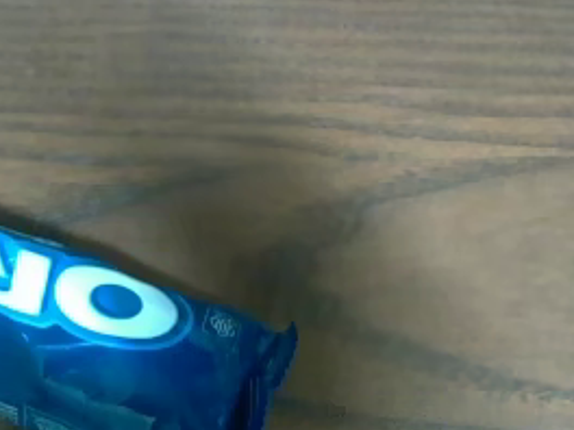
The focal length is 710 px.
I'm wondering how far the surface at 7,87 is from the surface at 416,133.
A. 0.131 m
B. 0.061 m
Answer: A
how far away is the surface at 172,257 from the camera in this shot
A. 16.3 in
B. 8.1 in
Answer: B
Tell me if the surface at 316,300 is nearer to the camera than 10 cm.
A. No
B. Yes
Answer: A
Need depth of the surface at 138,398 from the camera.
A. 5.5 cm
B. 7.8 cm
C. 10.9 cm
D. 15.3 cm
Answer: D
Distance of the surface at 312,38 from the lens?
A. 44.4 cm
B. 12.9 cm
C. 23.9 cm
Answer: C
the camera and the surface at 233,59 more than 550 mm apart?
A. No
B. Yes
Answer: A
